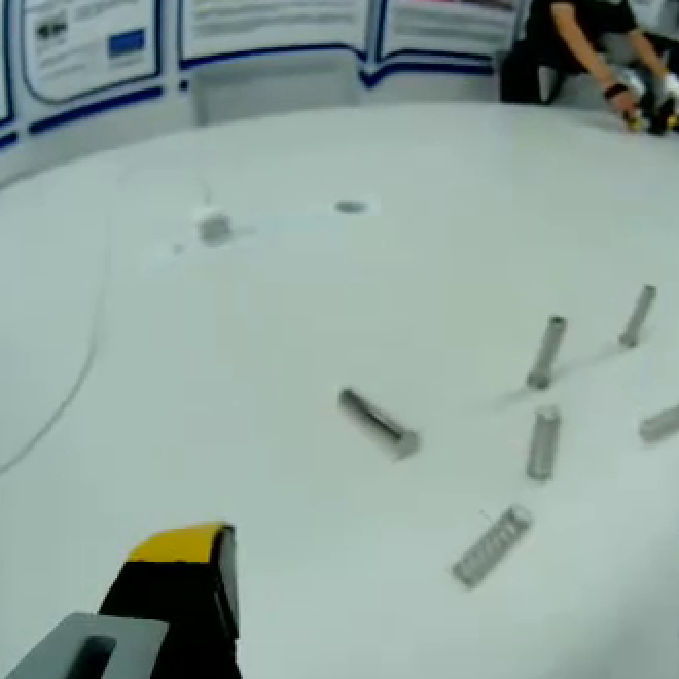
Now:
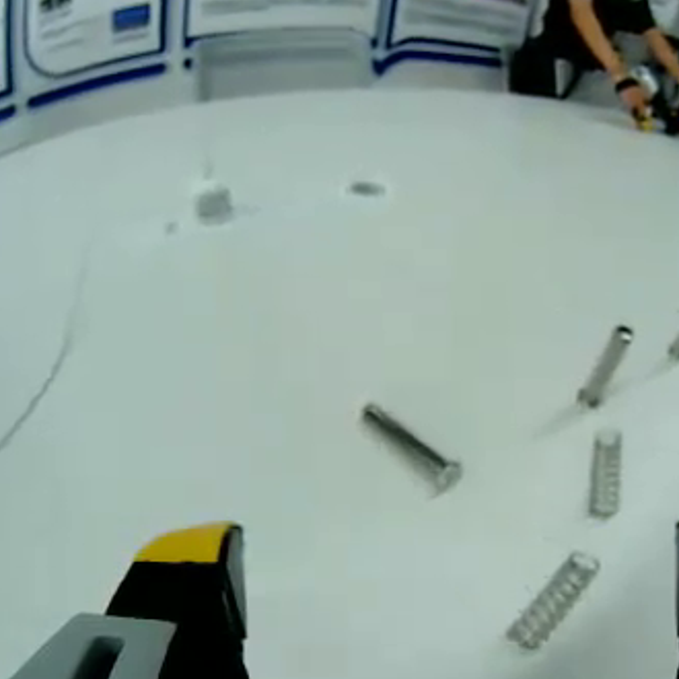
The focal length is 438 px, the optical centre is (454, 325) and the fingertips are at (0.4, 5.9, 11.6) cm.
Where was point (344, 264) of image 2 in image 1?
[329, 274]
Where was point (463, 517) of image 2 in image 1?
[419, 478]
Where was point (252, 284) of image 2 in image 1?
[249, 296]
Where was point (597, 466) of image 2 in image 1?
[538, 436]
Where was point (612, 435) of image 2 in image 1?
[551, 410]
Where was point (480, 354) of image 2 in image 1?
[442, 346]
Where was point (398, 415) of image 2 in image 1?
[369, 395]
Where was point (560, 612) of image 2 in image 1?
[497, 555]
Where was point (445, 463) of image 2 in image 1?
[402, 434]
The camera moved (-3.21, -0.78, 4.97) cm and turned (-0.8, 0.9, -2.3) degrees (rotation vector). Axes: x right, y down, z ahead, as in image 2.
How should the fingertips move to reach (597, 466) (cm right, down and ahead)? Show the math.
In image 1: (538, 436)
Lens distortion: too large to triangulate
Depth by eye ~ 22.0 cm
Right of the camera ~ 7.8 cm
Down from the camera ~ 7.6 cm
From the fingertips = (right, down, depth) - fingertips = (7.8, 7.6, 22.0) - (0.4, 5.9, 11.6) = (7.4, 1.7, 10.4) cm
If I closed now, would that point be between the fingertips? no
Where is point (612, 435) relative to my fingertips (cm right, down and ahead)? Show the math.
In image 1: (551, 410)
Lens distortion: too large to triangulate
Depth by eye ~ 22.9 cm
Right of the camera ~ 8.9 cm
Down from the camera ~ 6.2 cm
From the fingertips = (right, down, depth) - fingertips = (8.9, 6.2, 22.9) - (0.4, 5.9, 11.6) = (8.5, 0.3, 11.3) cm
If I closed now, would that point be between the fingertips? no
